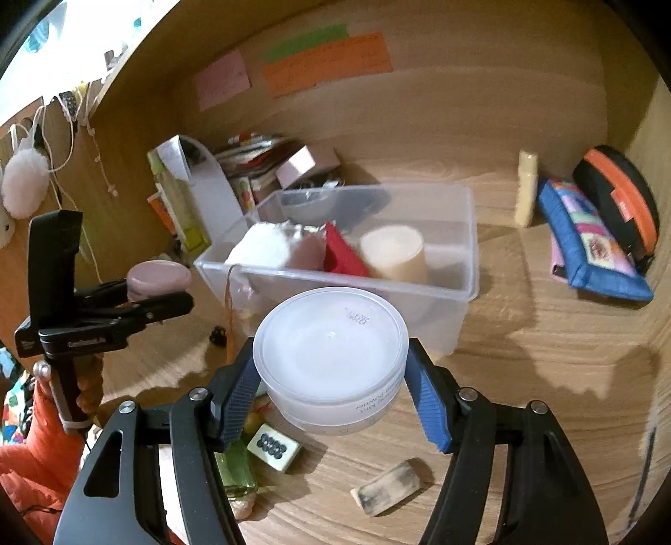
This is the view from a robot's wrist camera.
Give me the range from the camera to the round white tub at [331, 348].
99 millimeters
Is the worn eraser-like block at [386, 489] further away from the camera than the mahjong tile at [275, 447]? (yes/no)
no
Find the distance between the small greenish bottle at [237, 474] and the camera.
127 millimeters
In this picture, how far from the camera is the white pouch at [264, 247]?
224 millimeters
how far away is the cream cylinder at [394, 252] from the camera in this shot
189 millimeters
